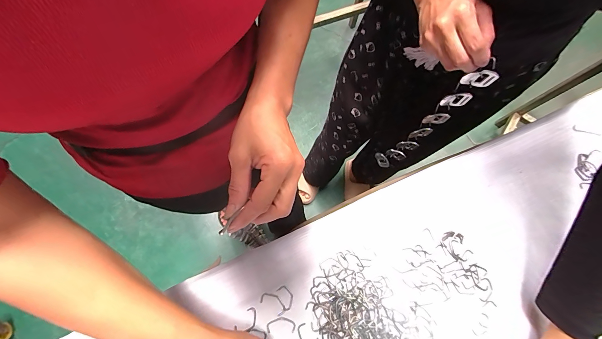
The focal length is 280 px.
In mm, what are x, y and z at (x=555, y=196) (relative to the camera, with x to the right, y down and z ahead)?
(421, 45, 465)

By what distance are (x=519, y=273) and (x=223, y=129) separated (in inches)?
18.97

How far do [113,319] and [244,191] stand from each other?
6.54 inches

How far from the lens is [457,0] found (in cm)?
30.1

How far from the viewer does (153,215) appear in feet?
3.669

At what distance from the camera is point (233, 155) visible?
0.834 ft

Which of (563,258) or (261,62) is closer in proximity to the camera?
(261,62)

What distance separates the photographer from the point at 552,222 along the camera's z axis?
0.450m

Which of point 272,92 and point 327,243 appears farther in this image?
point 327,243

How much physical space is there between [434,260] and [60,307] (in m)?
0.444

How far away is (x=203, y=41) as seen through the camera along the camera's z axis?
0.644ft

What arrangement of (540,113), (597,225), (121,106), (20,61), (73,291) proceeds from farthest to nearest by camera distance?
(540,113)
(597,225)
(73,291)
(121,106)
(20,61)

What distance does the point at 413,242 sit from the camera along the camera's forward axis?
42.8 centimetres

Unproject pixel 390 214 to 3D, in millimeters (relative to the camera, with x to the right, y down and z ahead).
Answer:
(142, 72, 445)

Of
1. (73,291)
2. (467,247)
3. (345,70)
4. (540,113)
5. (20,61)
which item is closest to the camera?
(20,61)

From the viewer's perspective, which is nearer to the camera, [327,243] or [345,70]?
[327,243]

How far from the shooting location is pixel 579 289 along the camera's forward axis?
0.349 metres

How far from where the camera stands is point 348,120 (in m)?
0.670

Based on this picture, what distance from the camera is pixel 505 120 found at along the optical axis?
4.411 ft

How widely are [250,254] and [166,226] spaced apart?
0.851 m

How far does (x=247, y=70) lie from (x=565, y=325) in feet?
1.637

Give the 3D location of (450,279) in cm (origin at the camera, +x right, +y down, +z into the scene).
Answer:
(22.2, 16.3, 41.6)

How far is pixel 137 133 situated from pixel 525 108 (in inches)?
60.75
